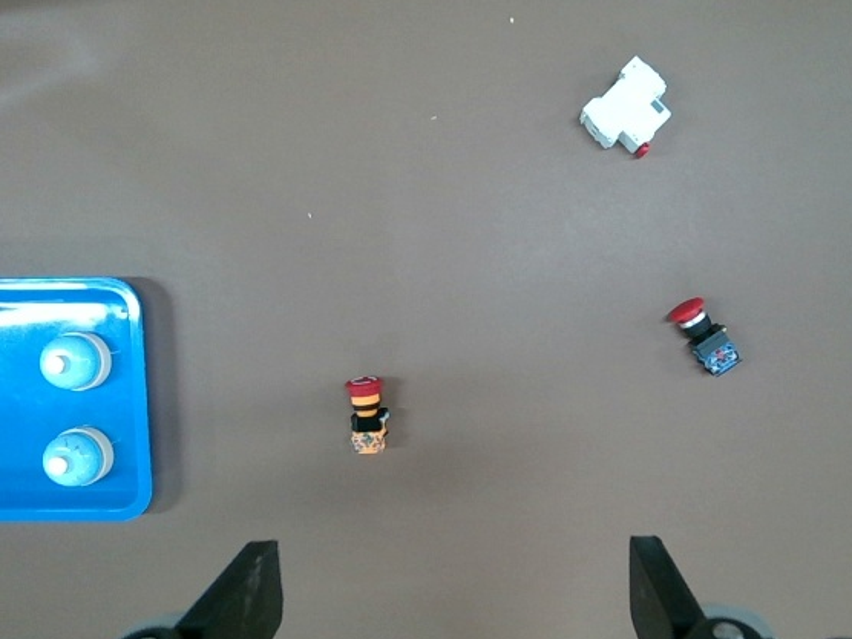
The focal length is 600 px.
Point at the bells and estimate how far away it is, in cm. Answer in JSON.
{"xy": [74, 360], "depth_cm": 61.7}
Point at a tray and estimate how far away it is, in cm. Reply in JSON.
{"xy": [129, 393], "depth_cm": 65.6}
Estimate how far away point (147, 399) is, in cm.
64.4
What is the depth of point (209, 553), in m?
0.670
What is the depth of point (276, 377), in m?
0.650
